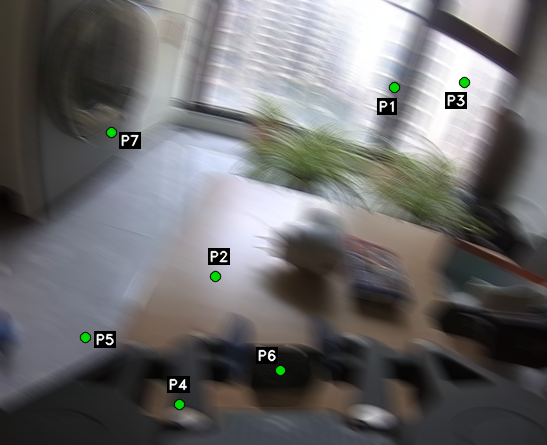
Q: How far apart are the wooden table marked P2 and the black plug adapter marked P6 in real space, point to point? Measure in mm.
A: 176 mm.
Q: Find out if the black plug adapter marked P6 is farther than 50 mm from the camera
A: Yes.
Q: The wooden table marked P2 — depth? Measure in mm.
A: 281 mm.
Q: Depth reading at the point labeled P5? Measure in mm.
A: 554 mm.
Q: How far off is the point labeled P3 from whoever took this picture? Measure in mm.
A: 1576 mm.
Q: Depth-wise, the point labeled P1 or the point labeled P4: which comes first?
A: The point labeled P4.
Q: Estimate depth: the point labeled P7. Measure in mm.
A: 978 mm.
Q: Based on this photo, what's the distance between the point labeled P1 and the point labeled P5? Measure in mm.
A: 1934 mm.
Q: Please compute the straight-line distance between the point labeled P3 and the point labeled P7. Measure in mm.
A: 1946 mm.
